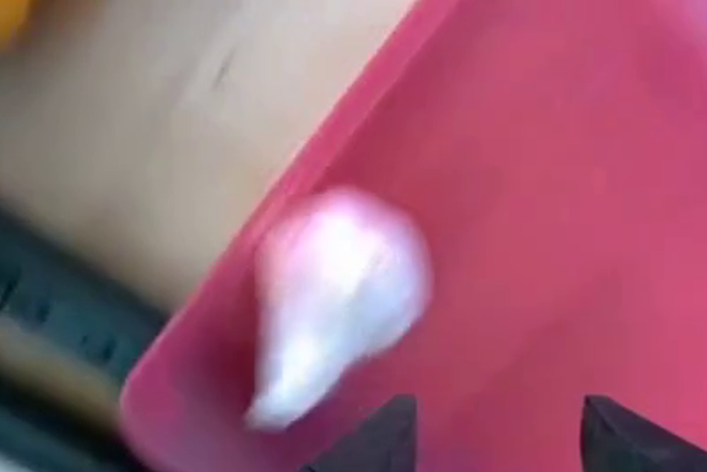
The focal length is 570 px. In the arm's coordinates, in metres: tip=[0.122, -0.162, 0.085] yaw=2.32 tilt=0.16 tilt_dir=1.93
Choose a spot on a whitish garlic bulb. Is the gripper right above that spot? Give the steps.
Whitish garlic bulb: at (333, 296)
Going straight down, the gripper lands at: (419, 270)
Offset right in the image: about -0.028 m
Offset up in the image: about 0.000 m
Image right, in the arm's axes = (cos(yaw), sin(yaw)) = (cos(2.32), sin(2.32)) = (-0.681, 0.732)
Image up, in the arm's axes = (-sin(yaw), cos(yaw)) = (-0.732, -0.681)
Move = offset right * image right + offset up * image up = -0.028 * (-0.681, 0.732) + 0.000 * (-0.732, -0.681) = (0.019, -0.020) m
Target = tip + move = (0.122, -0.162) + (0.019, -0.020) = (0.141, -0.182) m
Length of the move = sqrt(0.019^2 + (-0.020)^2) = 0.028 m
Lined up (within 0.02 m)? 0.028 >= 0.02, so no
